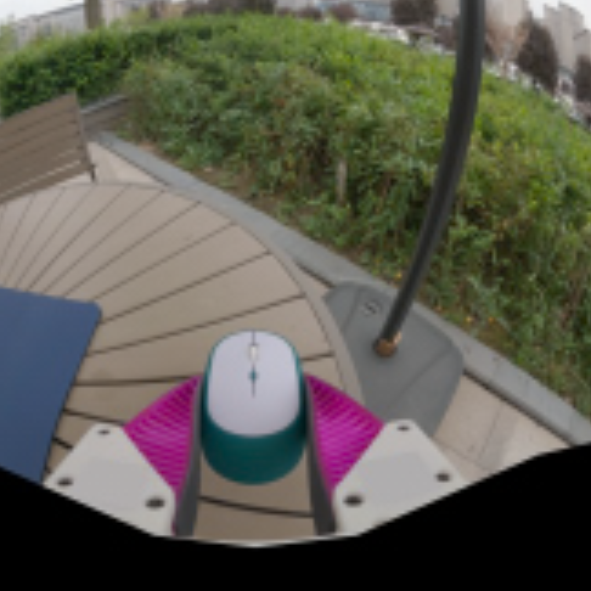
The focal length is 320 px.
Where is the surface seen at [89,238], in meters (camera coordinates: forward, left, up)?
(0.349, 0.267, 0.068)

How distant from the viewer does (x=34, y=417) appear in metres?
0.186

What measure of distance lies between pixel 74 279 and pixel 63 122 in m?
0.786

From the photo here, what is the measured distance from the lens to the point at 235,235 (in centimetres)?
37.2

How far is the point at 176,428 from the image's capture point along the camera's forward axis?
0.104m

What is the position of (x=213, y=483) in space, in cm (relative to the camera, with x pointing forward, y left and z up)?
(19.1, 5.2, -13.5)

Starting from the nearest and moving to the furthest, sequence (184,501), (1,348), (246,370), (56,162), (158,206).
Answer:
(184,501)
(246,370)
(1,348)
(158,206)
(56,162)

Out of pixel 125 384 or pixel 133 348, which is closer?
pixel 125 384

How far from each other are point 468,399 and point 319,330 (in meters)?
1.047

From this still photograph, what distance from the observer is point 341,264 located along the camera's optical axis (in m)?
1.424

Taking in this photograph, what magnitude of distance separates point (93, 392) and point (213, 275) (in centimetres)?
17.0

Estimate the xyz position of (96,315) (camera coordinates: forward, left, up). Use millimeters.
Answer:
(268, 191, -25)

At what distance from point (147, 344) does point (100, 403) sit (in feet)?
0.231

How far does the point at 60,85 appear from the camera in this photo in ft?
6.262

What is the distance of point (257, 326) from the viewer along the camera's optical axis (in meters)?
0.287

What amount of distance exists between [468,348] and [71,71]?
372.8cm

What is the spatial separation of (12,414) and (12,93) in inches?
130.81

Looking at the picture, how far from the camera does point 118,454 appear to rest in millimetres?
81

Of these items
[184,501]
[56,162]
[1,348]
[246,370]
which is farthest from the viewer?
[56,162]

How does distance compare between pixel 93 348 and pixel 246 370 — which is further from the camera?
pixel 93 348

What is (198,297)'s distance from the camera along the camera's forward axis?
0.305 metres

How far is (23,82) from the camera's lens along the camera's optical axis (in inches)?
61.66

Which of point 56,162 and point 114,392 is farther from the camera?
point 56,162
